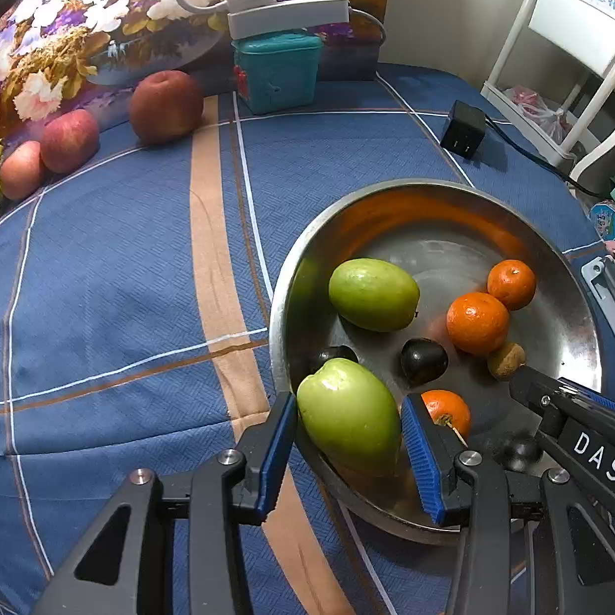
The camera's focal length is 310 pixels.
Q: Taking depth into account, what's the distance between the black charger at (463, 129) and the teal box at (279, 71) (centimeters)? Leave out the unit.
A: 18.9
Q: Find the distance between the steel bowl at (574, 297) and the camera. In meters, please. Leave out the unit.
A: 0.189
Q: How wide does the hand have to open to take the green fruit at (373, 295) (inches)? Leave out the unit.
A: 1.9
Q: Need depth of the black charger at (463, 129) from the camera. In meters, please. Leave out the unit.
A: 0.244
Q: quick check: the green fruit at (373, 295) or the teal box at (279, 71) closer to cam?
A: green fruit
